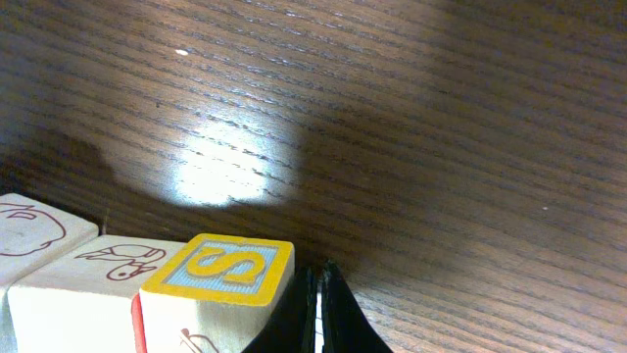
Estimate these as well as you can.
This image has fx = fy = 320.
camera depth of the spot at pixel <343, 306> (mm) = 67
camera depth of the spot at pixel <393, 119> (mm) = 82
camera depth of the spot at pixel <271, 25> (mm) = 78
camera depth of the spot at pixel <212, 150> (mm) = 88
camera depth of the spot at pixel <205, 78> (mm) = 83
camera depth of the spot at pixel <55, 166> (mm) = 93
